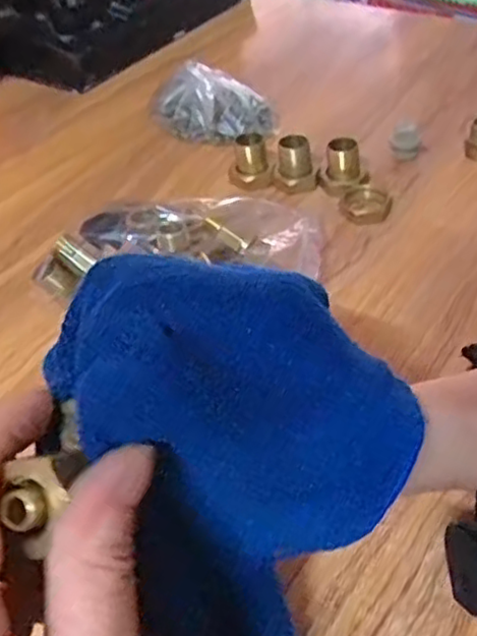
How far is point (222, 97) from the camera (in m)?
0.568
